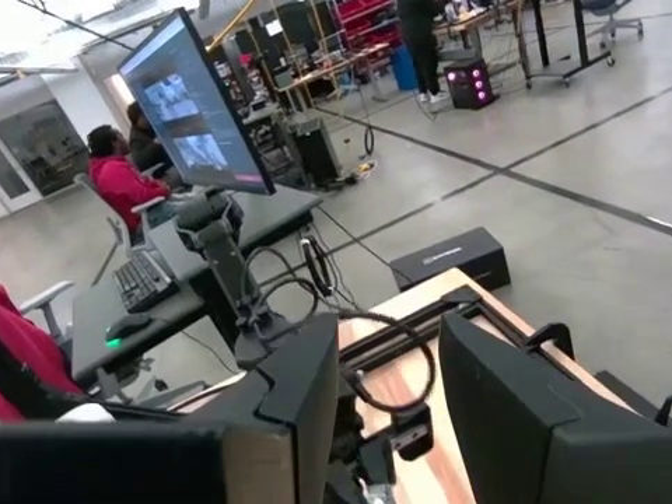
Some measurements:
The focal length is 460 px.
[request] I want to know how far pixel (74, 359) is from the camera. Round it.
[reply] 46 in
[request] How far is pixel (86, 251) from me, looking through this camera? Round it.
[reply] 165 in
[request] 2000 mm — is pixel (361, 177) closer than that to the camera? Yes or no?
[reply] no
